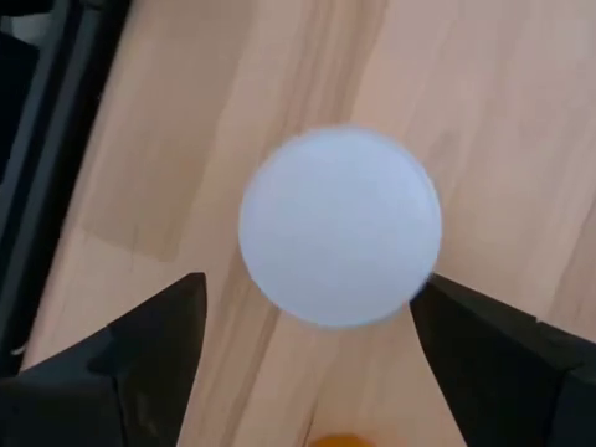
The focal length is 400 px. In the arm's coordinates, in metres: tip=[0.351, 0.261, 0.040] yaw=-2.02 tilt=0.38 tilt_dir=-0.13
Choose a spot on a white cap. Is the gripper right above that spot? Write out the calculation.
White cap: at (340, 212)
Where the gripper would land: (314, 289)
Gap right in the image ≈ 0.007 m
Gap up in the image ≈ 0.021 m
Image right, in the arm's axes = (cos(yaw), sin(yaw)) = (cos(-2.02), sin(-2.02)) = (-0.434, -0.901)
Image up, in the arm's axes = (-sin(yaw), cos(yaw)) = (0.901, -0.434)
Move = gap right · image right + gap up · image up = 0.007 · (-0.434, -0.901) + 0.021 · (0.901, -0.434) = (0.016, -0.015) m
Target = tip + move = (0.351, 0.261) + (0.016, -0.015) = (0.367, 0.246) m
Distance to move = √(0.016² + (-0.015)²) = 0.022 m
Lined up (within 0.02 m)? 0.022 ≥ 0.02, so no
